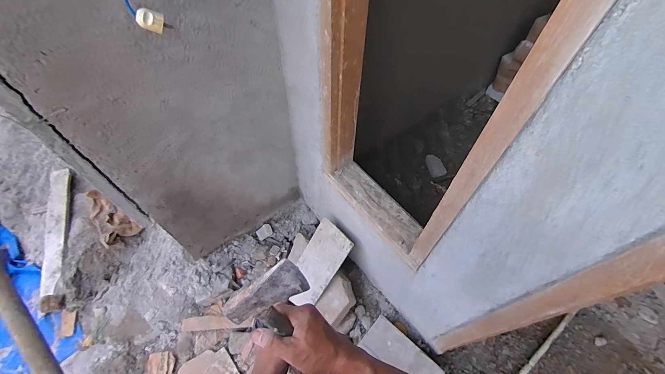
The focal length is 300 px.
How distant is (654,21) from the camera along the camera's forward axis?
0.883 feet

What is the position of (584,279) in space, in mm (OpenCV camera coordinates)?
(394, 144, 463)

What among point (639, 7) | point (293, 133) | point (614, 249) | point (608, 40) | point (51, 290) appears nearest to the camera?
point (639, 7)

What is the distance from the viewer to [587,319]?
4.113 ft

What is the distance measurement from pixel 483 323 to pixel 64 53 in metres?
1.120

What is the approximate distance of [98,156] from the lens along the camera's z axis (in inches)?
29.95

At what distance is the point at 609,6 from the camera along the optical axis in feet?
0.943

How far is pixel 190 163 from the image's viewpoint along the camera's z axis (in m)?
0.958

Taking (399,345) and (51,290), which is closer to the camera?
(399,345)

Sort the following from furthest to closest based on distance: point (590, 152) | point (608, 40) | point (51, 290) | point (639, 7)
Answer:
point (51, 290) > point (590, 152) > point (608, 40) > point (639, 7)

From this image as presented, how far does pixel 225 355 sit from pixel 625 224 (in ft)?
4.519

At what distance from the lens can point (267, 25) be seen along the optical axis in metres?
0.808

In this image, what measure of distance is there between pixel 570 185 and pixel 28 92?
966 mm

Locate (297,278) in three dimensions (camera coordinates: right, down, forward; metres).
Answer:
(-0.039, 0.104, 0.337)

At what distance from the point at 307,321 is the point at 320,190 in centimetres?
89.8

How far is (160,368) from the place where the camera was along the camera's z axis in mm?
1238

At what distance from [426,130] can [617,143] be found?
4.825ft

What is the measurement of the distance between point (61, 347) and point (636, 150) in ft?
6.383

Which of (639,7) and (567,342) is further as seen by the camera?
(567,342)

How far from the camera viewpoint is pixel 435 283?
2.844ft

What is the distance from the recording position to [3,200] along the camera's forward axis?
5.068 feet

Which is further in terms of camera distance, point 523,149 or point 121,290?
point 121,290

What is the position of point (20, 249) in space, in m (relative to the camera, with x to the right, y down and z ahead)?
(-1.611, 0.320, 1.526)
